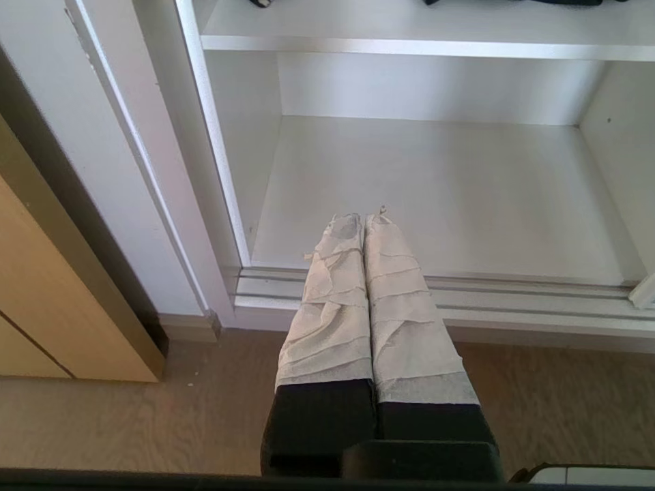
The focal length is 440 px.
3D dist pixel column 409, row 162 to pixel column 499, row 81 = 281 mm
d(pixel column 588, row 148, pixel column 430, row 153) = 377 mm
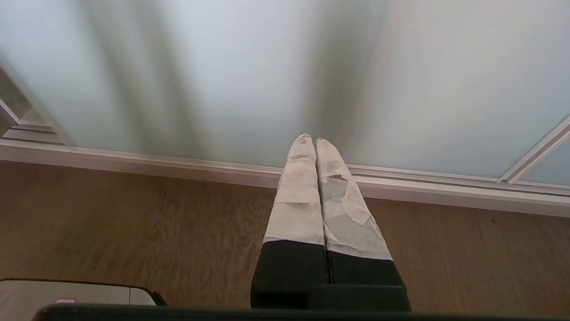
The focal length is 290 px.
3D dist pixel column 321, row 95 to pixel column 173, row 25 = 326 mm
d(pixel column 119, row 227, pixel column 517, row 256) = 1121 mm
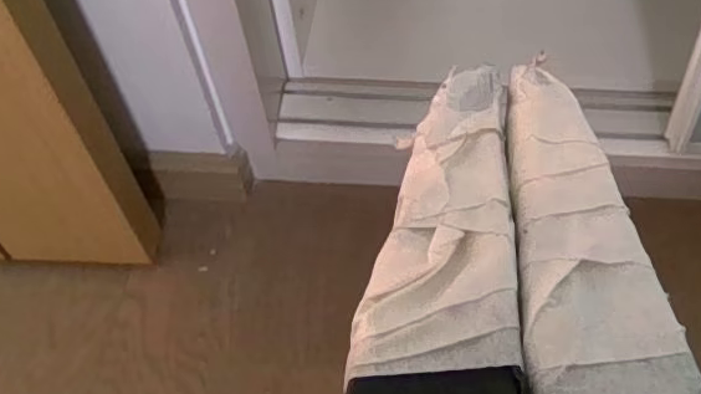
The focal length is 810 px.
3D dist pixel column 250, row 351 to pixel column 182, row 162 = 204 mm
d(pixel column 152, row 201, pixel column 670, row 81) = 578 mm
